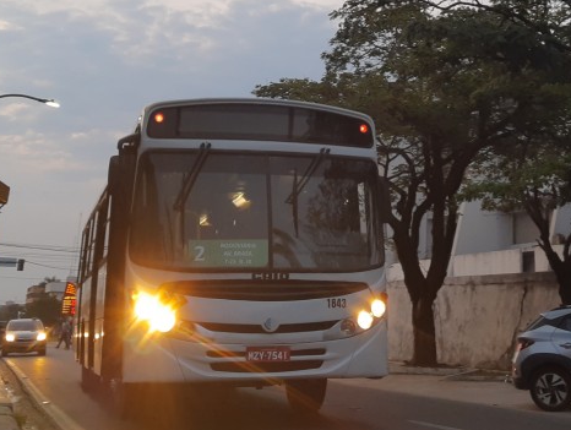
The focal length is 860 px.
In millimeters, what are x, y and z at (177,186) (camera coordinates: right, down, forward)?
(-1183, -307, 9353)

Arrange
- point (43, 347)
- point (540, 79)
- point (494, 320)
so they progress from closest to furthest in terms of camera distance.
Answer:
point (540, 79) → point (494, 320) → point (43, 347)

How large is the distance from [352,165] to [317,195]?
690 mm

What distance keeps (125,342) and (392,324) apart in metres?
25.6

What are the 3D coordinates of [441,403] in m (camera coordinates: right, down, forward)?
(2.65, 3.21, 14.70)

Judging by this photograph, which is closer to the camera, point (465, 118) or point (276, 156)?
point (276, 156)

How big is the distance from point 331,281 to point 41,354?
29816 millimetres

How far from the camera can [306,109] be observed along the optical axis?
10190mm

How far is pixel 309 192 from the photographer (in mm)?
9707

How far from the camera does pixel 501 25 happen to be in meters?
17.2

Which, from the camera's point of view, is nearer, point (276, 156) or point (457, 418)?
point (276, 156)

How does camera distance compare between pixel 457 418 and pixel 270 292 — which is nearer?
pixel 270 292

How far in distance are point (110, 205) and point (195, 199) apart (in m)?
1.54

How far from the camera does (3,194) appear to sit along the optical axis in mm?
4905

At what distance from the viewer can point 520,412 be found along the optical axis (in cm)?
1332

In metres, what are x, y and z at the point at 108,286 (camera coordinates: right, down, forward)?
(-2.09, 0.84, 10.10)

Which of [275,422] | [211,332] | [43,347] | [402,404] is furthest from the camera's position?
[43,347]

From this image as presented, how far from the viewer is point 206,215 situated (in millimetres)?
9307

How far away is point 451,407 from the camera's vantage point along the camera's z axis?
13928 millimetres

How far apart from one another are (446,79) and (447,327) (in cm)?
1018

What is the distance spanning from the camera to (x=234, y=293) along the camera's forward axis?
913 centimetres

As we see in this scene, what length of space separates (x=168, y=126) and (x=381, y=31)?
14.3 meters

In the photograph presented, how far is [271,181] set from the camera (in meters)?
9.63
